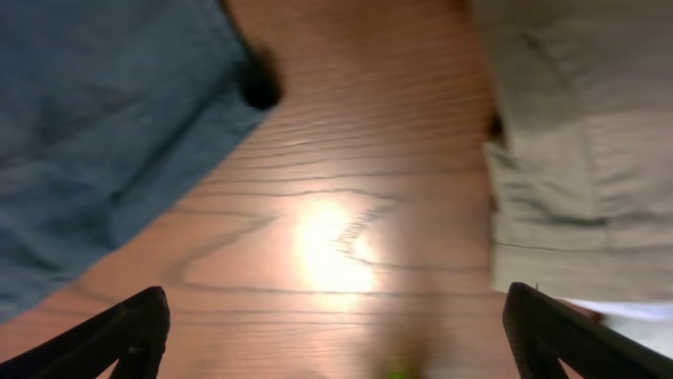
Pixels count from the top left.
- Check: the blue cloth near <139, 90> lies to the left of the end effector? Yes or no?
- Yes
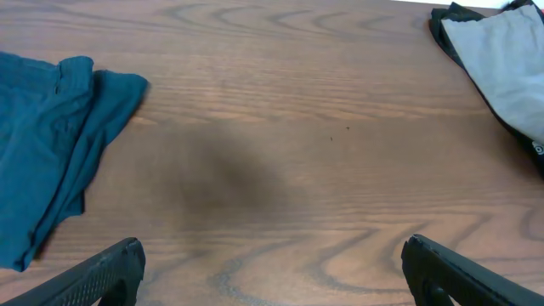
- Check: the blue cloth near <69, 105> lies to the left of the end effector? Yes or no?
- Yes
